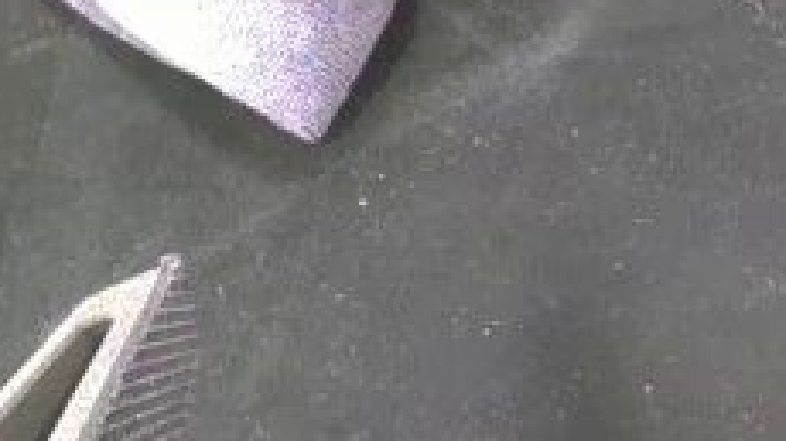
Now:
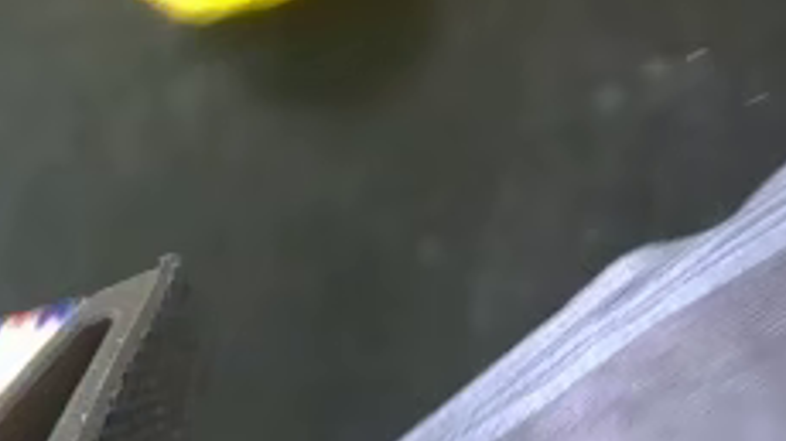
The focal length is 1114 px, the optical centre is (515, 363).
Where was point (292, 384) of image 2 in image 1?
out of view
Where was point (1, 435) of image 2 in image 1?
on the gripper
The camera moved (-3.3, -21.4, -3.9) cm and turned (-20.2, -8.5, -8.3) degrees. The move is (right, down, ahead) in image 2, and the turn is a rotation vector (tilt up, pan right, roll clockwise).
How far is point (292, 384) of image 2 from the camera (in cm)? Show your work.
Same point in image 1: out of view, so can't triangulate
Estimated depth ≈ 25.6 cm
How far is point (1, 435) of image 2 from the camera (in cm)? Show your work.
Same point in image 1: it moves with the camera, so can't triangulate
Estimated depth ≈ 9.7 cm
